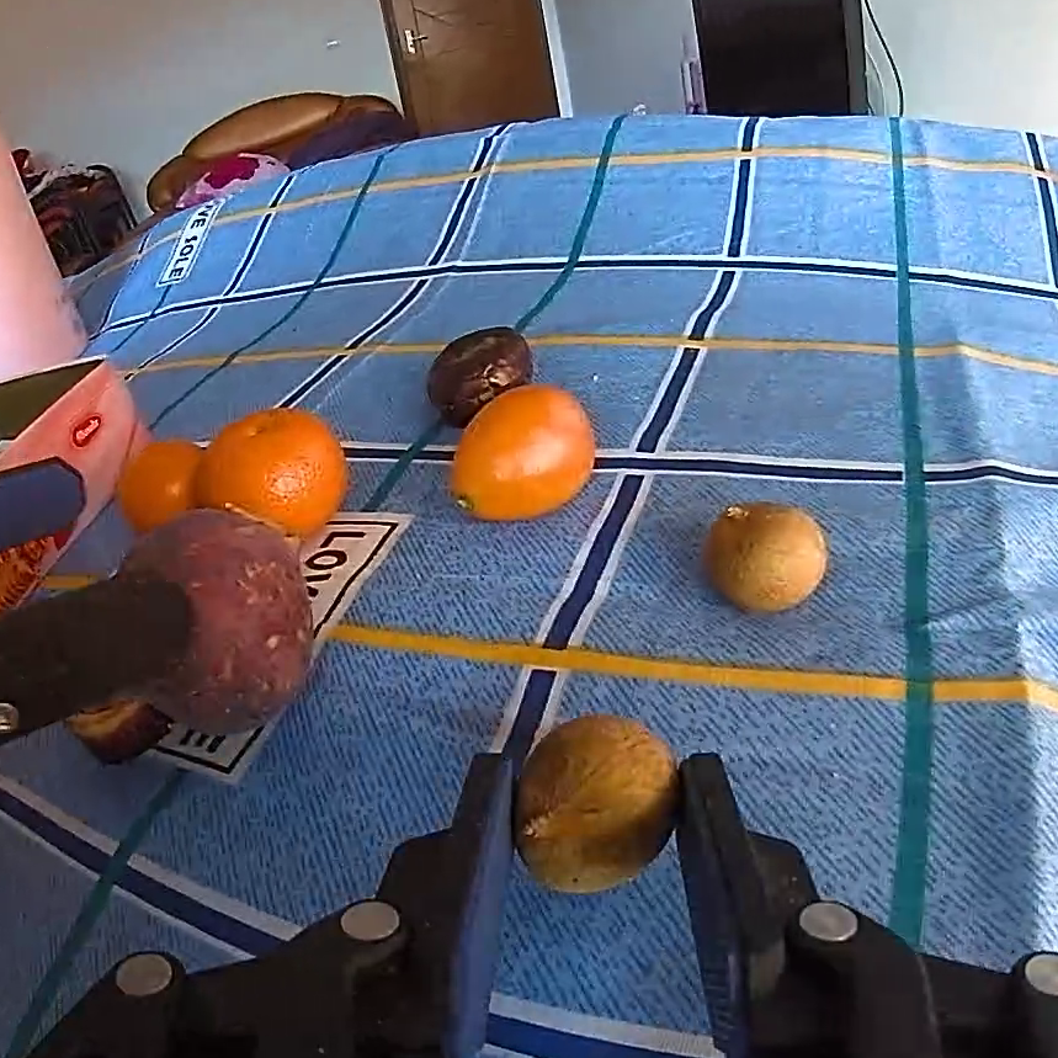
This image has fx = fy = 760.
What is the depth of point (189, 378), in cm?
33.3
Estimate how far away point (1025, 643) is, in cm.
14.3
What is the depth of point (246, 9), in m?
2.865
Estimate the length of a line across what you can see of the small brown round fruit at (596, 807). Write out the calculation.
Actual span ≈ 2.8 cm
Edges: (596, 714), (596, 893)
Span in pixels = 893 − 714 = 179 px
